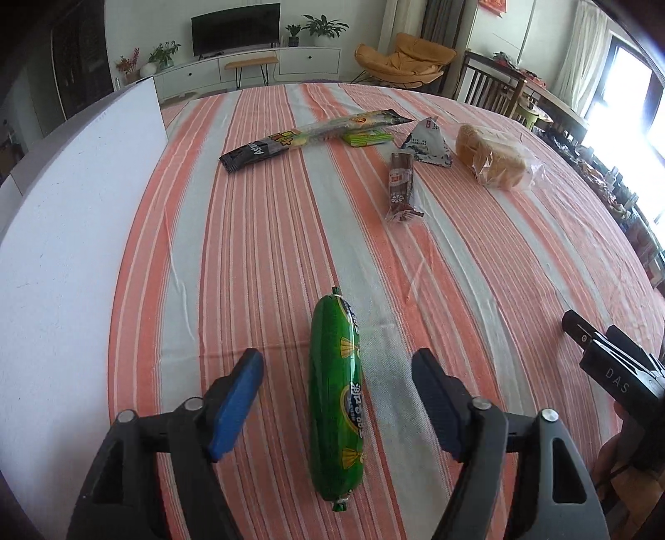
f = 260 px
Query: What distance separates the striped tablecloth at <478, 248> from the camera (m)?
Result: It's roughly 0.180 m from the lens.
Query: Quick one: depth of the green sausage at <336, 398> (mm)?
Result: Around 91 mm.
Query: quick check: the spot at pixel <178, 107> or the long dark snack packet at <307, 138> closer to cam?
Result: It looks like the long dark snack packet at <307, 138> is nearer.
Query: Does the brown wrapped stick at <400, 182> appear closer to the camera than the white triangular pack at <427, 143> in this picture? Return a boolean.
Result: true
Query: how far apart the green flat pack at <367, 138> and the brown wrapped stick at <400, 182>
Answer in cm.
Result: Looks like 9.6 cm.
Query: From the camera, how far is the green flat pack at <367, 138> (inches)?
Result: It's 9.4 in away.
